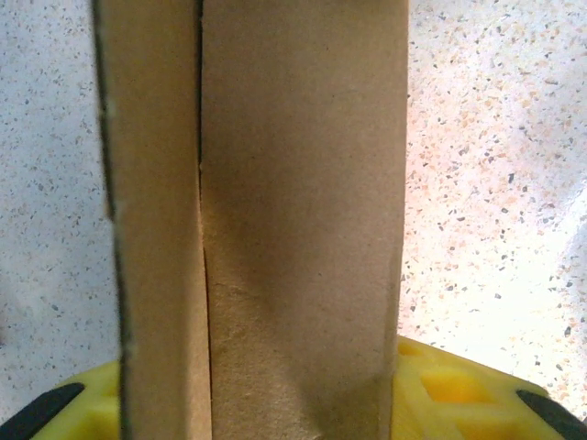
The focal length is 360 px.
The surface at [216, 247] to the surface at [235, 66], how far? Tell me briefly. Best guess: 3.6 centimetres.
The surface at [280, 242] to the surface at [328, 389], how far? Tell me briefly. Best guess: 3.5 centimetres.
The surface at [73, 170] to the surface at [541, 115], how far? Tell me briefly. Best guess: 29.2 centimetres.
